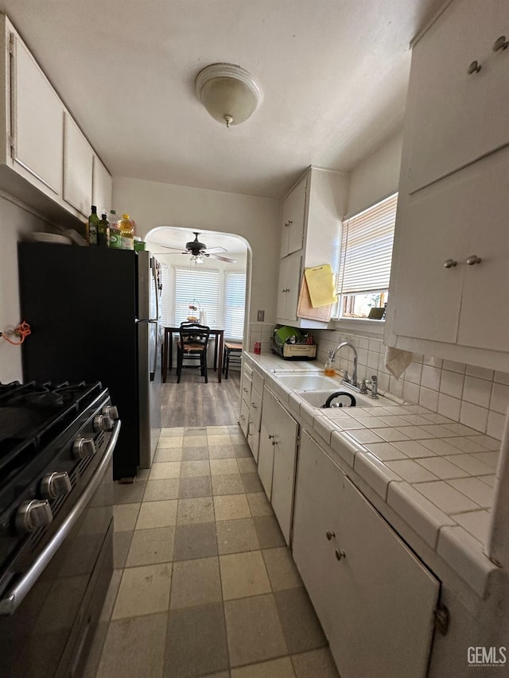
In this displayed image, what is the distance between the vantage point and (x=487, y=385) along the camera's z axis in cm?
102

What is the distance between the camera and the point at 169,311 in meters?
5.36

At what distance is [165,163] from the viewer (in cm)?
208

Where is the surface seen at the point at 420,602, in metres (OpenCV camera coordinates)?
(0.37, 0.58, 0.59)

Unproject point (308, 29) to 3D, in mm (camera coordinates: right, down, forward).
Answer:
(211, -1201, 1032)

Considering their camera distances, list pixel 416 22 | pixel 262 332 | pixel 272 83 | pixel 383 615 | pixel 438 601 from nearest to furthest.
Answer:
1. pixel 438 601
2. pixel 383 615
3. pixel 416 22
4. pixel 272 83
5. pixel 262 332

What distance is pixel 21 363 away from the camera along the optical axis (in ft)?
5.17

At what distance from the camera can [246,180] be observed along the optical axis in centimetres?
231

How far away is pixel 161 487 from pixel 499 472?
1934 millimetres

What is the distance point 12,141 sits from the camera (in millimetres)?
1059

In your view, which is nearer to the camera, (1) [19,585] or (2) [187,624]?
(1) [19,585]

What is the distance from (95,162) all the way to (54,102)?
23.6 inches

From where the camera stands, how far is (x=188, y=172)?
2.19 meters

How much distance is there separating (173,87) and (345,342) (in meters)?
1.72

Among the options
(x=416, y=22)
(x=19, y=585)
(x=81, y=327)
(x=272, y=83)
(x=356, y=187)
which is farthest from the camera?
(x=356, y=187)

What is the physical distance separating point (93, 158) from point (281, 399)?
6.96ft

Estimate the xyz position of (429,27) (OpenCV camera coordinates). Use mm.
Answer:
(651, -1158, 990)

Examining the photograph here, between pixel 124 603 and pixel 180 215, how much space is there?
264cm

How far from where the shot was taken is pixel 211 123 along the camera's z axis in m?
1.60

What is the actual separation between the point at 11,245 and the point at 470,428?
2.38 m

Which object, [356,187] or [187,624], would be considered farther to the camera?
[356,187]

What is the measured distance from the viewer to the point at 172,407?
3287mm

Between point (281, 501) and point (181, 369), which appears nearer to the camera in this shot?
point (281, 501)
